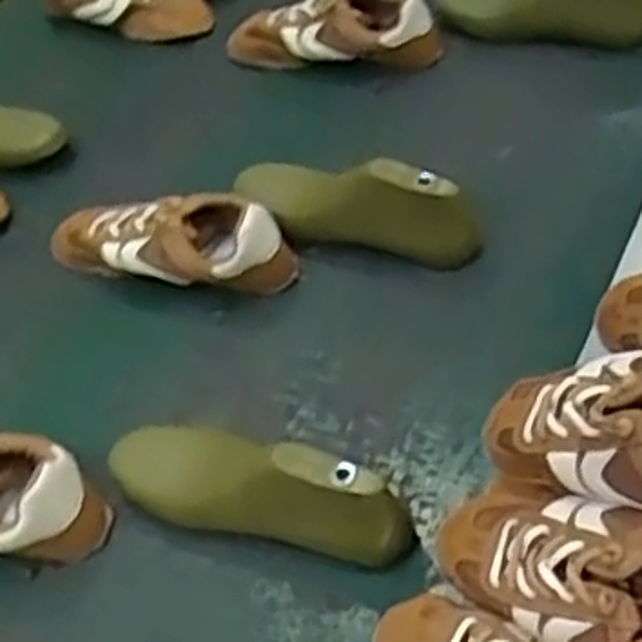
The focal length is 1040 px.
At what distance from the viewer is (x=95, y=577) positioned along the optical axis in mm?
755

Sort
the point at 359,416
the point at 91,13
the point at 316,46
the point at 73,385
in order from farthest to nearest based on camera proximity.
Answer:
the point at 91,13
the point at 316,46
the point at 73,385
the point at 359,416

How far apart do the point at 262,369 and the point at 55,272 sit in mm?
239

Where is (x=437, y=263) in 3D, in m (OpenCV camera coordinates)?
(0.099, -0.048, 0.879)

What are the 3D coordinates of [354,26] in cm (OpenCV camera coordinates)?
(3.6, -29.6, 107.0)

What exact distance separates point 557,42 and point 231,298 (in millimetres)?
461

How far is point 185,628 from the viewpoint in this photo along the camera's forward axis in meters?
0.709

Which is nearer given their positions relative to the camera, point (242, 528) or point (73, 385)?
point (242, 528)

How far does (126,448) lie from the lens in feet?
2.540

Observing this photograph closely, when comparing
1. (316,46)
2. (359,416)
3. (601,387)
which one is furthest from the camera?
(316,46)

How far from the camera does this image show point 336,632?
0.676 m

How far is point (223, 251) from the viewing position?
0.887 metres

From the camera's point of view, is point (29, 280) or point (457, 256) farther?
point (29, 280)

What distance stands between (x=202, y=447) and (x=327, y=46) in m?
0.507

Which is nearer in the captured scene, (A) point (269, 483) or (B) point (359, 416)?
(A) point (269, 483)

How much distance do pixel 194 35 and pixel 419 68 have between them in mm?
273

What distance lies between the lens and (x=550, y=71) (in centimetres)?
106.8

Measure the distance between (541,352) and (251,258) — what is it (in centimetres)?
24.6

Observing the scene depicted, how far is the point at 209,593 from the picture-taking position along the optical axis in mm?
718

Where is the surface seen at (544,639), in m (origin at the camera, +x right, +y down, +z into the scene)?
(0.122, 0.174, 0.554)

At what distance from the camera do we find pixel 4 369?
0.920 meters

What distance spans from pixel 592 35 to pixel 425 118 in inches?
7.64

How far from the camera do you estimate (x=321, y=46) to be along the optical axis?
3.584ft
